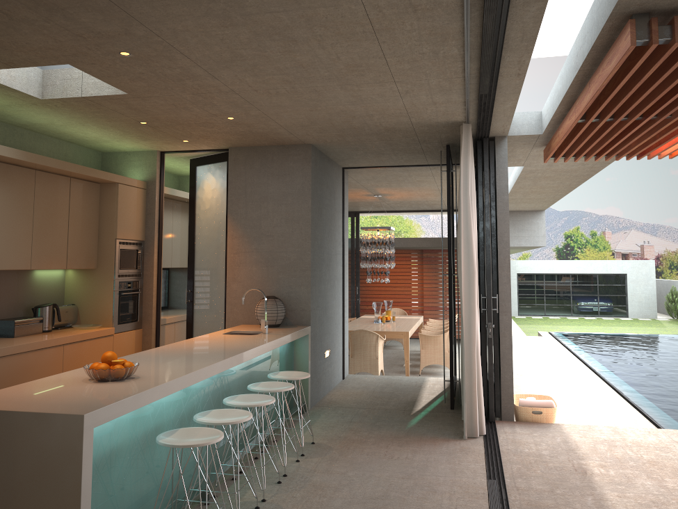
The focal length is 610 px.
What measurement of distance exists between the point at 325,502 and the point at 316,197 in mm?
3713

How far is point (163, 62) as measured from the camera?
4096mm

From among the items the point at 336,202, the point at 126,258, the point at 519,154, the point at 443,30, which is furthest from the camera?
the point at 336,202

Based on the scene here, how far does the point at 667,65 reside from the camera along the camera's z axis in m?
3.68

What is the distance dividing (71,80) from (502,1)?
142 inches

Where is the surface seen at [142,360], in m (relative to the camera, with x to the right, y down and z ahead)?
(-1.40, 0.75, 4.46)

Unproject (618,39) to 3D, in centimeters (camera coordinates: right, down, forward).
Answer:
(162, -124, 348)

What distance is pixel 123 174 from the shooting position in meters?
7.42

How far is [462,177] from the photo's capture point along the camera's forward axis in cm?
581

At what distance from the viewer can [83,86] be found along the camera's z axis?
4946 mm

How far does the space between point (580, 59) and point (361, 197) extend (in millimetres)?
8585

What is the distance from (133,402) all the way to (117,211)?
3935 millimetres

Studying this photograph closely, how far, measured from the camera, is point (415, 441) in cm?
567

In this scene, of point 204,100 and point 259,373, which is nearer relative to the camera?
point 204,100

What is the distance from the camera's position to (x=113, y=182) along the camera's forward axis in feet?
22.1

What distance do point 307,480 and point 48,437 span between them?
223 centimetres

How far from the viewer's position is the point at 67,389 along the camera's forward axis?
11.3ft

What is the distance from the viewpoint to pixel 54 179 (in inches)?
238

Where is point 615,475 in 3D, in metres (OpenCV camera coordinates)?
(2.10, 1.68, 4.82)

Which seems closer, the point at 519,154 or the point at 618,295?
the point at 519,154

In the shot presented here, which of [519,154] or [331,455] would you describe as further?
[519,154]

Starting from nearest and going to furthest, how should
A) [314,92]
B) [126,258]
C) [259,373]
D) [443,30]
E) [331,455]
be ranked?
[443,30] < [314,92] < [331,455] < [259,373] < [126,258]

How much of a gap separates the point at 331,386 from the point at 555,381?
429 centimetres
